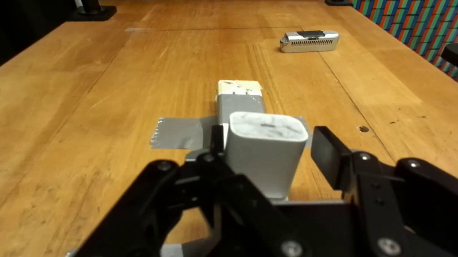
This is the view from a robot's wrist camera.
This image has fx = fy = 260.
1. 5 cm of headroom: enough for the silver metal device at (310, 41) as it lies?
yes
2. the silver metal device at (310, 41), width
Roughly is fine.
3 cm, roughly.
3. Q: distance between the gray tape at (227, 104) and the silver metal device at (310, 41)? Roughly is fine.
I'd say 23 cm.
